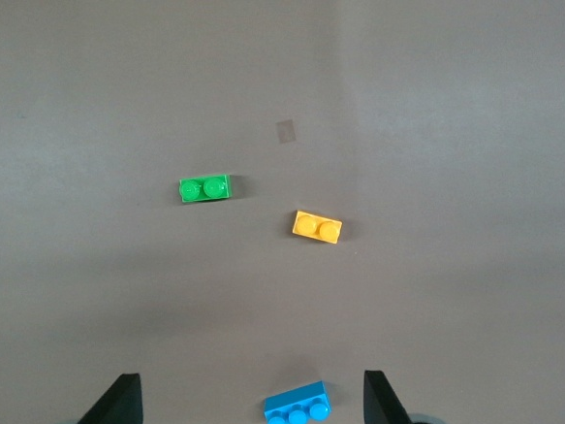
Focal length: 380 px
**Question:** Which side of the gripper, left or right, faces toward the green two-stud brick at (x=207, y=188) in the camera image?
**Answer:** left

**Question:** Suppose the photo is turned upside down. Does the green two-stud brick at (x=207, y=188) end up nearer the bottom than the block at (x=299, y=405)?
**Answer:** yes

